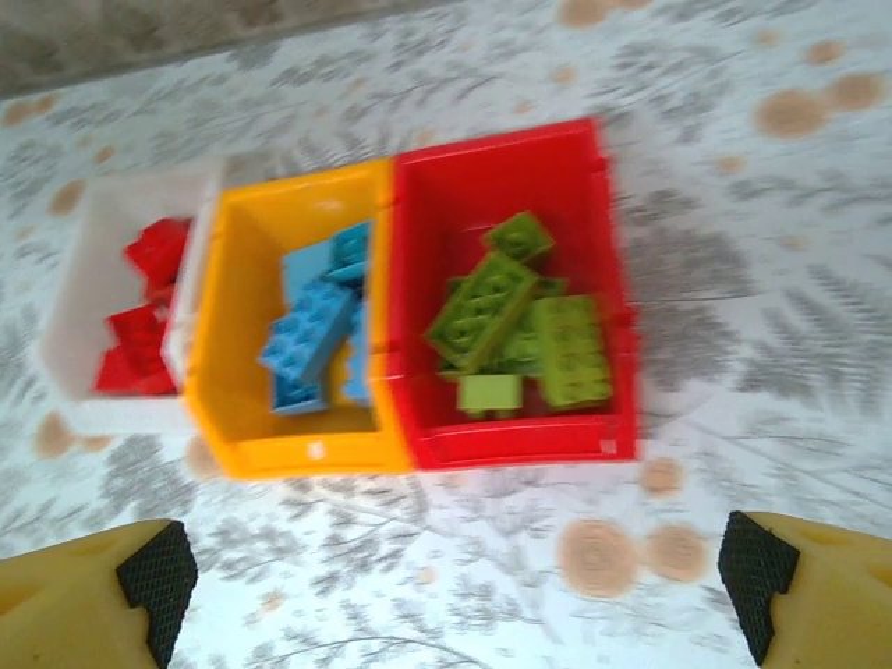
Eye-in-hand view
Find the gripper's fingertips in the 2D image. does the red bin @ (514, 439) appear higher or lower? higher
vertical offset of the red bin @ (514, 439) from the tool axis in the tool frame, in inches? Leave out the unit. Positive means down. 3.8
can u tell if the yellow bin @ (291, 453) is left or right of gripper left
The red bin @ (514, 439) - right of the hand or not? yes
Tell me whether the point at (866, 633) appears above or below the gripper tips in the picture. below
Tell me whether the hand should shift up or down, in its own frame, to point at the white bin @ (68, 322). down
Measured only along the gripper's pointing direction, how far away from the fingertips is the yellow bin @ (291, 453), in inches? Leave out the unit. 7.3
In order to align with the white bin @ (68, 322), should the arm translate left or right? left
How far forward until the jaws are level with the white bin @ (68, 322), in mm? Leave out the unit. 264
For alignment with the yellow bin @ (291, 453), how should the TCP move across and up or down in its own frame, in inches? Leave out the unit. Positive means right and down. -3.6, 4.9
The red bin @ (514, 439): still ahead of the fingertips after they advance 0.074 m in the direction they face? yes
